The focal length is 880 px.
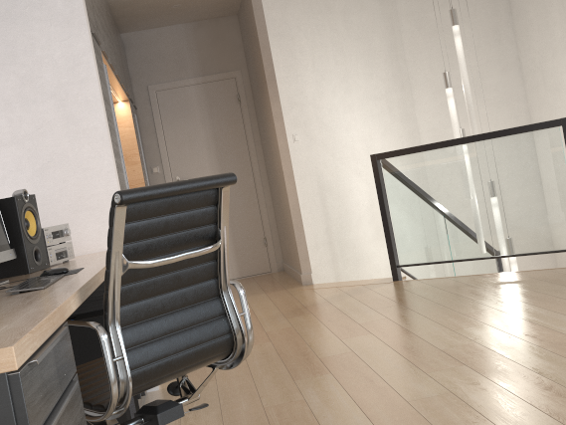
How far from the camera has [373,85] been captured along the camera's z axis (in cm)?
875

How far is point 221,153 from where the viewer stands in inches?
358

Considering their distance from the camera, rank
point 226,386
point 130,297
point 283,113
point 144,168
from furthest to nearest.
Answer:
1. point 144,168
2. point 283,113
3. point 226,386
4. point 130,297

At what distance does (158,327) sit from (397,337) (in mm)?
2441

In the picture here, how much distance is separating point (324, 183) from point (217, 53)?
2.09 meters

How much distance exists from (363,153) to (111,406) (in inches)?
250

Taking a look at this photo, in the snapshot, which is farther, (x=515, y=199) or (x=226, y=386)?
(x=515, y=199)

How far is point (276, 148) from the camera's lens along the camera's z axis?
788 cm

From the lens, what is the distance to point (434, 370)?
12.7 ft

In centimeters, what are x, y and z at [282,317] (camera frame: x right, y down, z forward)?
(-1, 73, 615)

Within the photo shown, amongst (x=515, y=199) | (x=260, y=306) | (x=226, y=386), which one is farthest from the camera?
(x=260, y=306)

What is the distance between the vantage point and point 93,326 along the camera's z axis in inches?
91.3

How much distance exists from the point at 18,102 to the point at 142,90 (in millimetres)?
4643

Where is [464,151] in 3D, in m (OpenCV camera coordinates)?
(1.31, -0.44, 6.39)

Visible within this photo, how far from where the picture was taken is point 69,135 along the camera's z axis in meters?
4.46

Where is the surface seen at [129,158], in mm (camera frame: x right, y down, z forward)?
(-1356, -476, 7799)

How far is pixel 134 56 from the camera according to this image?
8.99 m

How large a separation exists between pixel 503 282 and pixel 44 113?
10.5 ft

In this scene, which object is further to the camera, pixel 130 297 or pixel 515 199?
pixel 515 199

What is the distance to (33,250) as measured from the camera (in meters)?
3.72

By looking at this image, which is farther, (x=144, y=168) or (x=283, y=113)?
(x=144, y=168)

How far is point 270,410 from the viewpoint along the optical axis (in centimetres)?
371

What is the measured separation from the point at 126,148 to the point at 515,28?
4402mm
